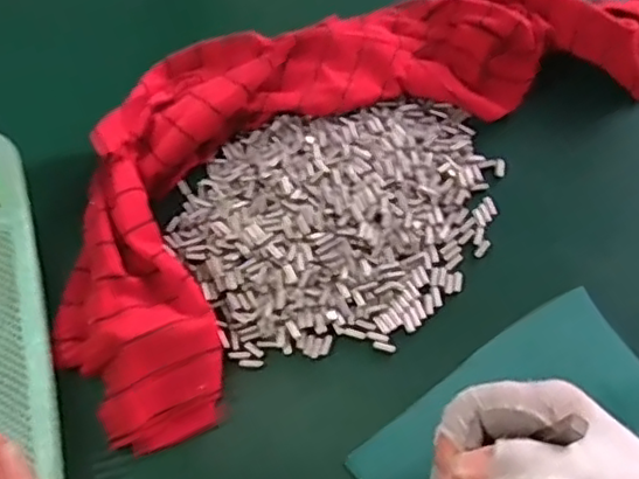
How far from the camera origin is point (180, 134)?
497 mm

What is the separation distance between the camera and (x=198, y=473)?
0.435m

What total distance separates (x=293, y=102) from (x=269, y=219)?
0.086 meters

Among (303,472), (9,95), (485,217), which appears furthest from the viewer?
(9,95)

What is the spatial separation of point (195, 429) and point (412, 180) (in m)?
0.209

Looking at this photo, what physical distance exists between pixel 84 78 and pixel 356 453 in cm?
44.8

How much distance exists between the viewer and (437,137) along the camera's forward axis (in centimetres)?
49.8

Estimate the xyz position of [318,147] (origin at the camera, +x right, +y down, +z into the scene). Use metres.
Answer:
(-0.001, -0.064, 0.495)

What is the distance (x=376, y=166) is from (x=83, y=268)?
207 millimetres

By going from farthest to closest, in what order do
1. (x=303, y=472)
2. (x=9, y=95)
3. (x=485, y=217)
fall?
(x=9, y=95) > (x=485, y=217) > (x=303, y=472)

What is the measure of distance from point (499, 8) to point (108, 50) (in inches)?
15.39

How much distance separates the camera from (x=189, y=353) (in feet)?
1.461

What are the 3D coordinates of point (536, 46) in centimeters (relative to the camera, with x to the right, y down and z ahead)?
(15.5, -13.8, 49.9)

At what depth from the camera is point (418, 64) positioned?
0.502 meters

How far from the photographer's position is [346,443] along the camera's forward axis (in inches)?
17.07

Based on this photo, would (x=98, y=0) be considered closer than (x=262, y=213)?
No

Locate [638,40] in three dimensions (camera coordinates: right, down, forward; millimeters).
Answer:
(224, -140, 489)

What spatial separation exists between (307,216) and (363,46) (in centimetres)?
13.1

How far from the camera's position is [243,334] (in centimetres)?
46.6

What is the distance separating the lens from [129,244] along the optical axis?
0.473m

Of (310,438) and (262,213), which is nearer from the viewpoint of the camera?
(310,438)

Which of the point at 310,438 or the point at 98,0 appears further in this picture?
the point at 98,0

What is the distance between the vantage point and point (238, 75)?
1.646 feet
